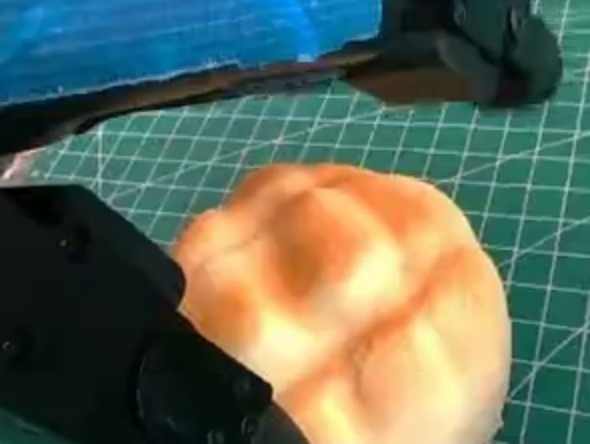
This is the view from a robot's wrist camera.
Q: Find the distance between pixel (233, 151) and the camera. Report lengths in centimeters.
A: The camera is 24.3 cm from pixel (233, 151).
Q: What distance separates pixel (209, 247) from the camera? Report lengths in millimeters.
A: Depth: 157 mm.
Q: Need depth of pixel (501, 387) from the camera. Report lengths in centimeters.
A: I'd estimate 14.7 cm.
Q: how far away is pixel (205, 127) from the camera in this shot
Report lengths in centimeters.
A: Pixel (205, 127) sits about 25.3 cm away.
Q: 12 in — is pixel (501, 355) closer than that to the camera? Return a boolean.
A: True
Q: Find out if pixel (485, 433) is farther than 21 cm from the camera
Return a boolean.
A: False
